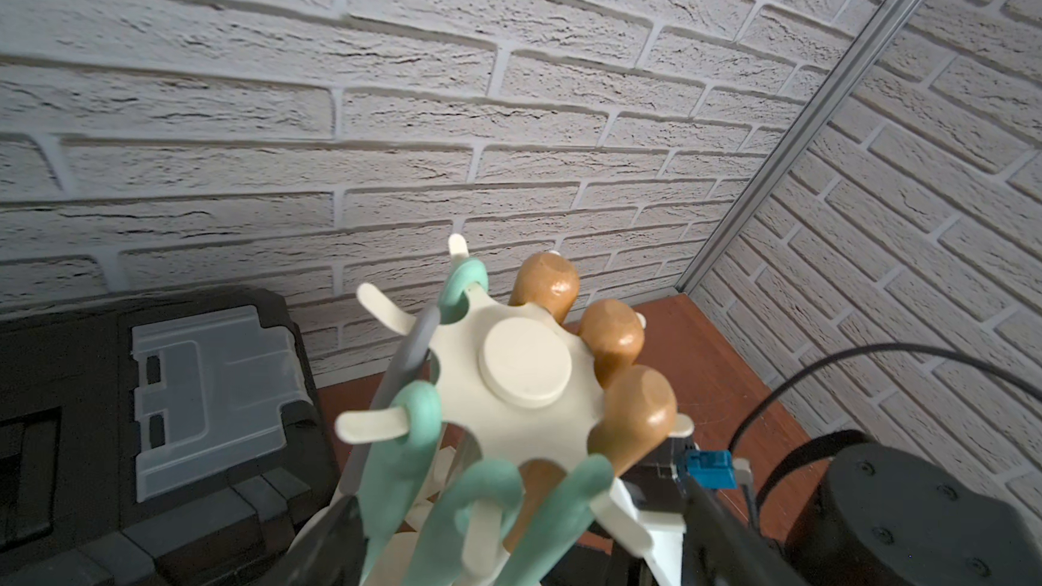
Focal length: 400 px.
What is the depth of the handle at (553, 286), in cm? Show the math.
Actual span ≈ 2.2 cm
Endpoints: (517, 273), (577, 295)
Span in pixels = √((577 - 517)² + (295 - 273)²) = 64 px
Depth = focal length × actual span / span in pixels = 400 × 2.2 / 64 = 13.8 cm
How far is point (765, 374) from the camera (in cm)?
78.8
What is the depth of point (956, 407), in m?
0.569
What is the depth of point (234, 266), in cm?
38.2
